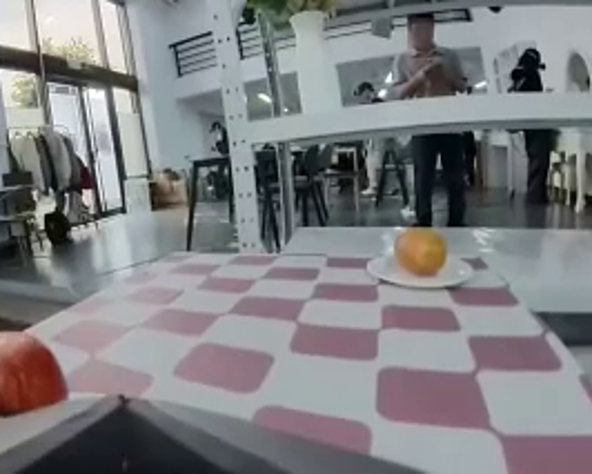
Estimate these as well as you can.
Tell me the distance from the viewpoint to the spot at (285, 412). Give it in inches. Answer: 9.6 inches.
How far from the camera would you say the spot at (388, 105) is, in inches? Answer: 28.1 inches.
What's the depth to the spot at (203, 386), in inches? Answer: 10.6 inches.
